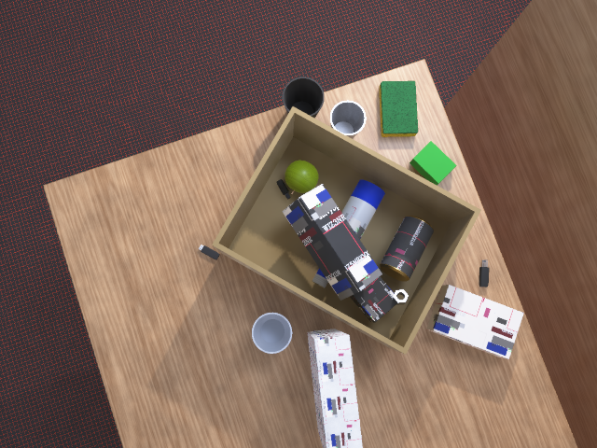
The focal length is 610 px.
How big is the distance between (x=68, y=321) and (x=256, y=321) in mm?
977

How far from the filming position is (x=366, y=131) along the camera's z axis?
4.348 ft

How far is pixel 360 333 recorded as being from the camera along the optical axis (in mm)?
1268

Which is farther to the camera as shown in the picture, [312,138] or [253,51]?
[253,51]

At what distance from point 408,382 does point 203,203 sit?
1.841 ft

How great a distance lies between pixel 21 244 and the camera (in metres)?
1.938

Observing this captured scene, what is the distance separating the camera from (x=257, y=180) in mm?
1166

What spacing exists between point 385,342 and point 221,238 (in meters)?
0.350

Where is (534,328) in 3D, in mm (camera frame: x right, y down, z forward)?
(701, 308, 1821)

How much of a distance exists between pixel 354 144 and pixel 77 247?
610 mm

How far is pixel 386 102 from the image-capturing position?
130.4cm

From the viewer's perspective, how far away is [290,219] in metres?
1.175

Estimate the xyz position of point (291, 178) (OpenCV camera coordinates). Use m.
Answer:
(-0.014, -0.092, 1.243)

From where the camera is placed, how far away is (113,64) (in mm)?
2023

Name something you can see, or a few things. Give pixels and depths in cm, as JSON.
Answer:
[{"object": "cup", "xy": [348, 118], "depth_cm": 130.1}, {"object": "can", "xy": [407, 248], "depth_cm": 121.6}]

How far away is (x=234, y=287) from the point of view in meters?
1.274

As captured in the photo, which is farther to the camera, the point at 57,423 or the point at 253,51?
the point at 253,51

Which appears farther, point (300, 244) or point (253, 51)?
point (253, 51)
